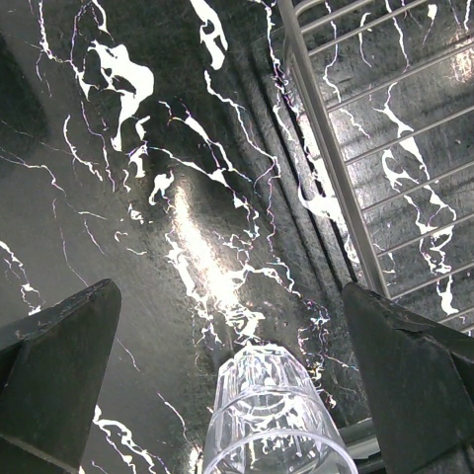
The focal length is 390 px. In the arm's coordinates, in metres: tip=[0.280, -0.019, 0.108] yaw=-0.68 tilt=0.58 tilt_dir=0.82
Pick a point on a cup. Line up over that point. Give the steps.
Cup: pixel (267, 416)
Going straight down, the gripper lands at: (227, 227)
Error right in the image ≈ 0.020 m
Error up in the image ≈ -0.085 m
Image right, in the arm's axes = (cos(yaw), sin(yaw)) = (cos(-0.68), sin(-0.68)) = (0.778, -0.629)
Image up, in the arm's axes = (-sin(yaw), cos(yaw)) = (0.629, 0.778)
Move = error right × image right + error up × image up = 0.020 × (0.778, -0.629) + (-0.085) × (0.629, 0.778) = (-0.038, -0.079) m
New position = tip + move = (0.280, -0.019) + (-0.038, -0.079) = (0.242, -0.098) m
Length of the move = √((-0.038)² + (-0.079)²) = 0.088 m
Already lined up (within 0.02 m)? 0.088 ≥ 0.02, so no
